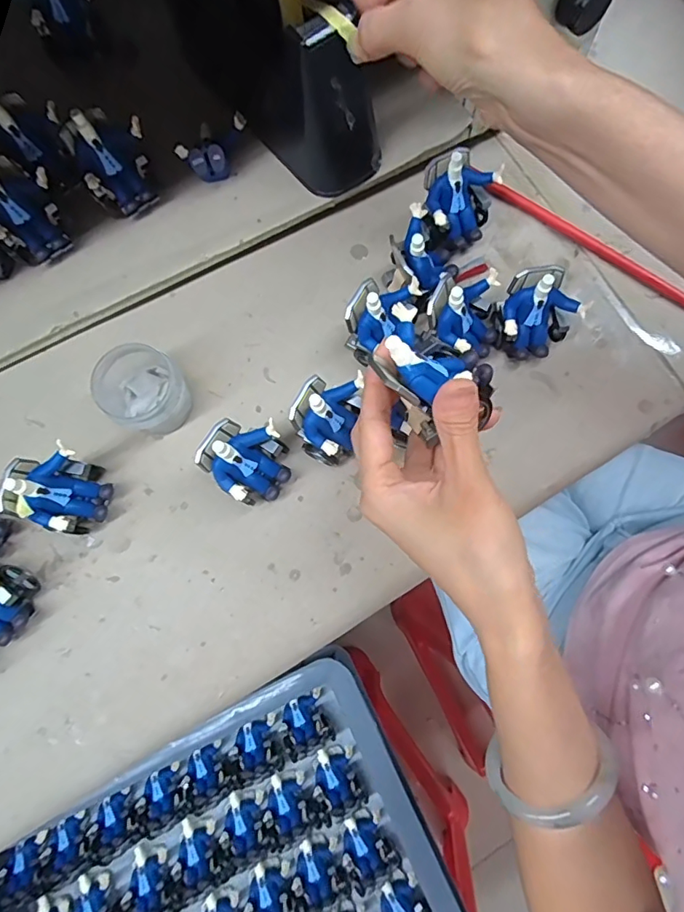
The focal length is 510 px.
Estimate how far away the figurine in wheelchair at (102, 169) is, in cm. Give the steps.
Endpoints: (95, 108), (121, 215)
Actual size ≈ 7.6 cm
Apparent size = √((121 - 95)² + (215 - 108)²) = 110 px
Depth = focal length · actual size / apparent size = 510 · 7.6 / 110 = 35.2 cm
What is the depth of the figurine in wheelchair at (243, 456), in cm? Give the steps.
Endpoints: (195, 465), (286, 465)
Actual size ≈ 5.9 cm
Apparent size = 286 - 195 = 91 px
Depth = focal length · actual size / apparent size = 510 · 5.9 / 91 = 33.1 cm
